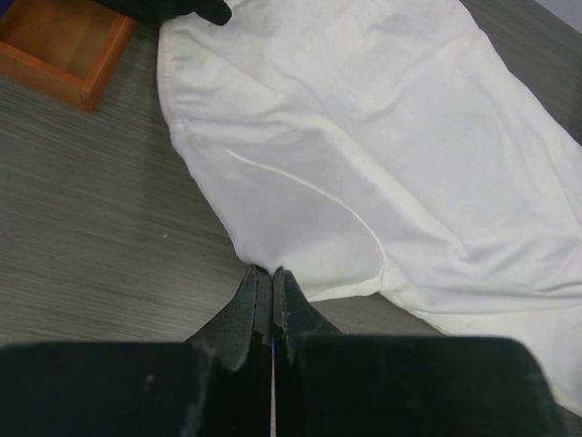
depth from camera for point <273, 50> I'd estimate 0.386 m.
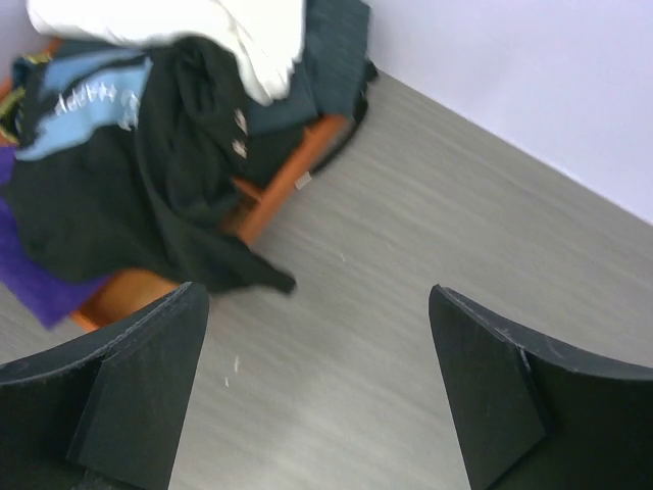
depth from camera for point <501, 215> I'd estimate 0.443 m.
